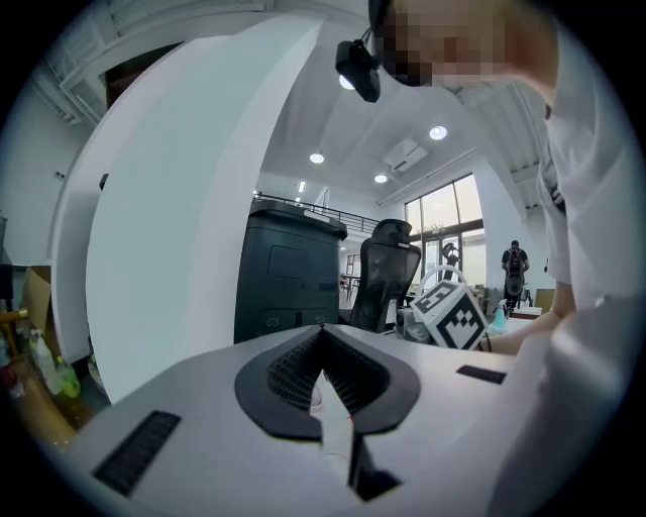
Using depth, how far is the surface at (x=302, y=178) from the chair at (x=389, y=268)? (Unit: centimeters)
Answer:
around 603.2 centimeters
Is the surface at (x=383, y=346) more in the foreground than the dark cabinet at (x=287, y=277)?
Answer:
yes
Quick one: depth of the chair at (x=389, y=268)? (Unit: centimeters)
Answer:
around 88.6 centimeters
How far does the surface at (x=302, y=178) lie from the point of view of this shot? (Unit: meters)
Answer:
around 5.840 meters
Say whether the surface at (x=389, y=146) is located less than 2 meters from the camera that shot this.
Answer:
no
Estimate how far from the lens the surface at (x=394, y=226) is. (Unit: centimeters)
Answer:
around 89.8 centimeters
